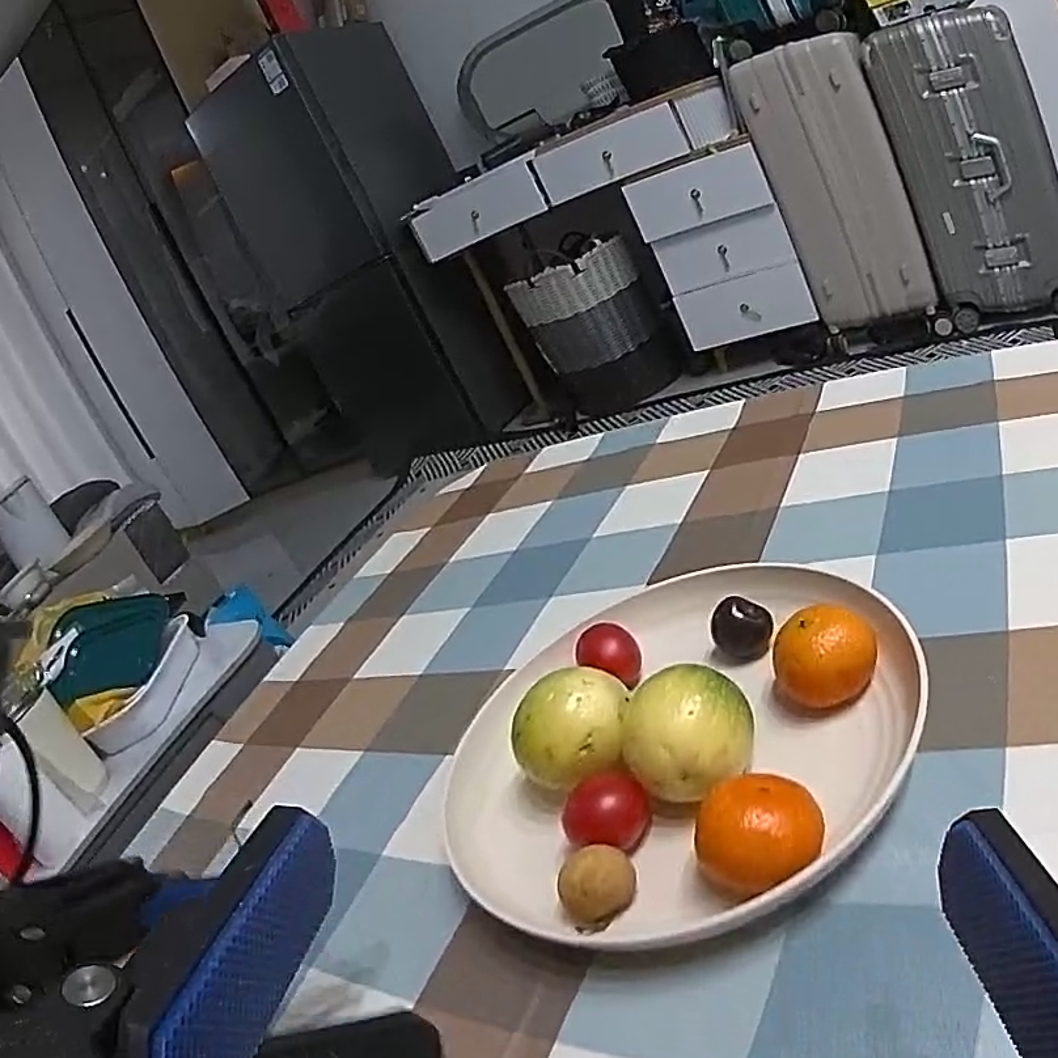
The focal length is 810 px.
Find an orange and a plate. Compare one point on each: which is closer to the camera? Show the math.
Orange: at (756, 828), depth ≈ 23.3 cm
Plate: at (850, 757), depth ≈ 28.2 cm
Depths: 23.3 < 28.2
Closer to the camera: orange
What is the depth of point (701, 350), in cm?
197.4
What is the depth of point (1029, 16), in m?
1.461
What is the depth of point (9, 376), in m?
2.639
